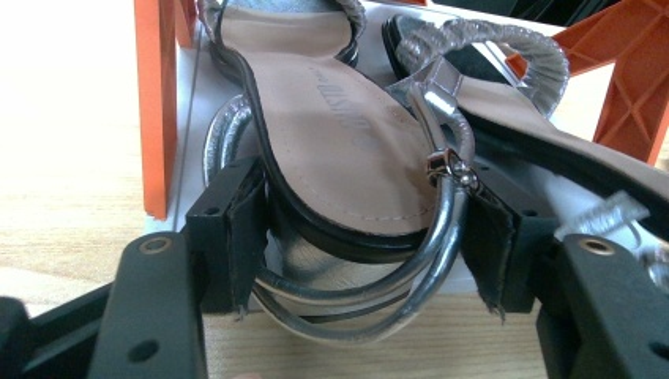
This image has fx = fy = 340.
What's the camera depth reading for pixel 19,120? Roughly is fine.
About 14 cm
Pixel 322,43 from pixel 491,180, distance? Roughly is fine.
About 14 cm
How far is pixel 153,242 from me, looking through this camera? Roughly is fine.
About 7 cm
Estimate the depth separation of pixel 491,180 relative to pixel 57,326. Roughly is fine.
About 3 cm
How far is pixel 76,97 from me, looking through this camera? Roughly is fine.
About 16 cm
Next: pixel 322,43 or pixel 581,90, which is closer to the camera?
Pixel 322,43
